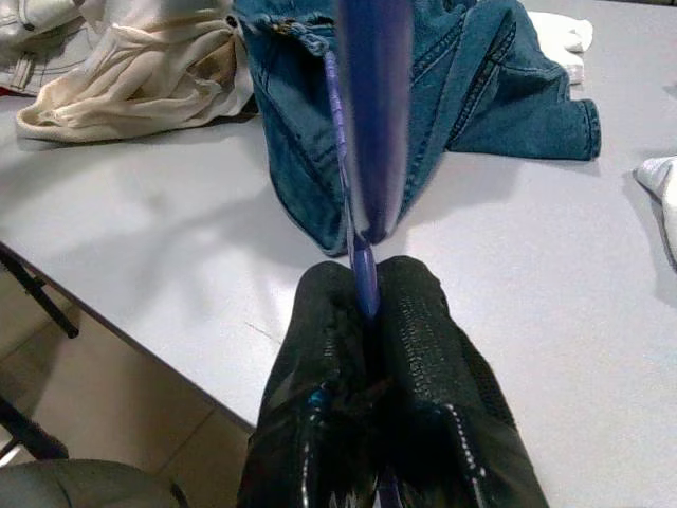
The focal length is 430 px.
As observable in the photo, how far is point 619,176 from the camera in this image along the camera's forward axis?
1.058 feet

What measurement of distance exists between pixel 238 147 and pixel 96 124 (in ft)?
0.47

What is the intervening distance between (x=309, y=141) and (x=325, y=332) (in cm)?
22.0

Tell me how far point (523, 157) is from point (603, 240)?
97 mm

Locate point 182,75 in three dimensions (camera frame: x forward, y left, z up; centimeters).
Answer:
(37.2, 13.7, 15.1)

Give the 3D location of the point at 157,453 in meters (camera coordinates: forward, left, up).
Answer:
(0.852, 0.365, -0.415)

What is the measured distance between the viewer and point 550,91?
0.32m

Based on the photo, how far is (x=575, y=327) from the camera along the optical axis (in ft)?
0.75

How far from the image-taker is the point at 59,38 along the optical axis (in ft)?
1.58

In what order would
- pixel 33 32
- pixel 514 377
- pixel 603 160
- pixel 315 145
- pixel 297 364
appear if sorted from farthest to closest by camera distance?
1. pixel 33 32
2. pixel 603 160
3. pixel 315 145
4. pixel 514 377
5. pixel 297 364

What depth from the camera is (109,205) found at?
315 mm

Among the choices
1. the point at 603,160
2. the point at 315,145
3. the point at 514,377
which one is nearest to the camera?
the point at 514,377

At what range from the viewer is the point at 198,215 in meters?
0.29

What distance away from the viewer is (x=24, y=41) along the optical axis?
47.0 cm

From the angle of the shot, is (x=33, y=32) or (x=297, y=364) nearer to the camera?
(x=297, y=364)

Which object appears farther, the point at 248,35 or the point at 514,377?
the point at 248,35

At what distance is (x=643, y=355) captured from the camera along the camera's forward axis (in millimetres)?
216

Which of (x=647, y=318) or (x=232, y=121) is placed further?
(x=232, y=121)

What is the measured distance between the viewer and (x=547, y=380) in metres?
0.21

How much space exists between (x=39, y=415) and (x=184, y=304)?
947 mm

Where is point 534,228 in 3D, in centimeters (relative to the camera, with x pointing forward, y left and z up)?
(28.4, -13.2, 1.3)

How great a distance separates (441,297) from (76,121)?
0.41 metres
